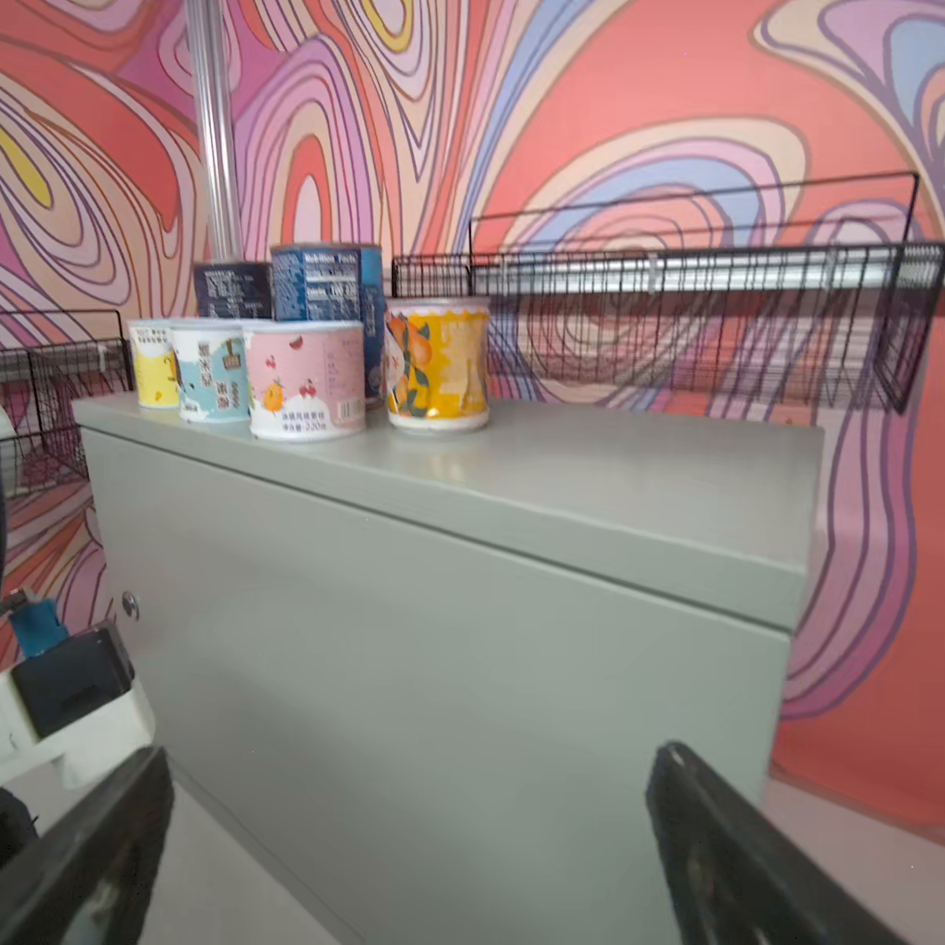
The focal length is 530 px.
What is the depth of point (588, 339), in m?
0.580
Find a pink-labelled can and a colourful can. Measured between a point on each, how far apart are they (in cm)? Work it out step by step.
Pink-labelled can: pixel (306, 372), depth ~ 30.6 cm
Colourful can: pixel (437, 329), depth ~ 30.6 cm
Gap across the image ~ 7.9 cm
Depth gap = 30.6 - 30.6 = 0.0 cm
Straight-line distance = sqrt(gap across the image**2 + depth gap**2) = sqrt(7.9**2 + 0.0**2) = 7.9 cm
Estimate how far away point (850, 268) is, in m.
0.408
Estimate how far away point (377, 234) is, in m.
0.699
